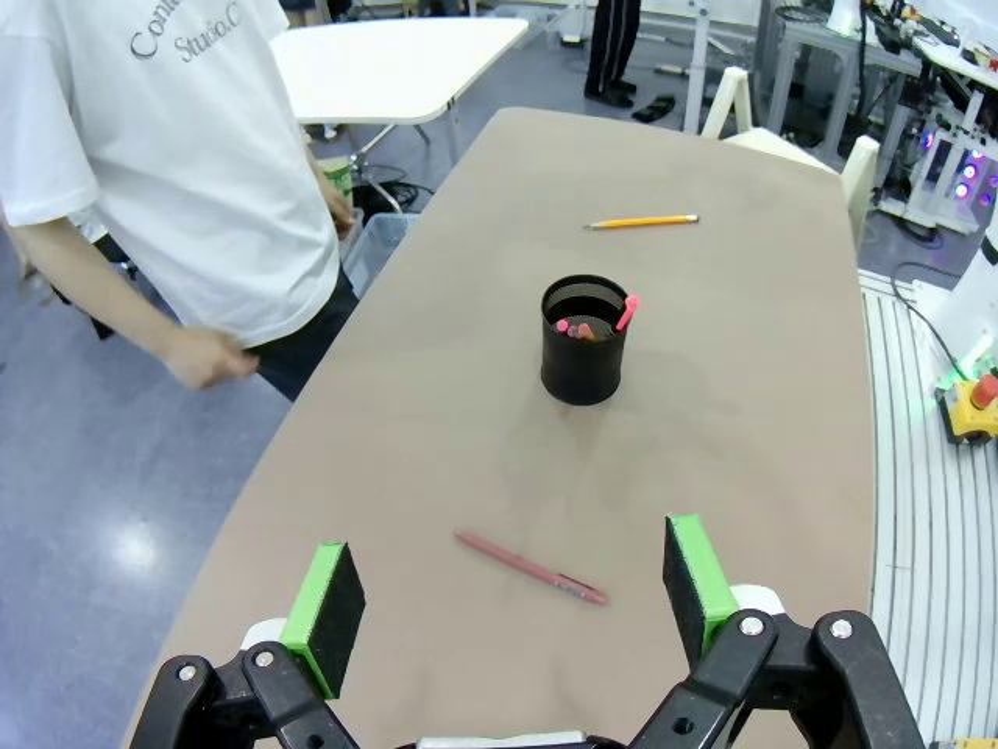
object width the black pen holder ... 7.3 cm
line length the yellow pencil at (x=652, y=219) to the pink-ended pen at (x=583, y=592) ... 49.3 cm
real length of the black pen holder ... 12.5 cm
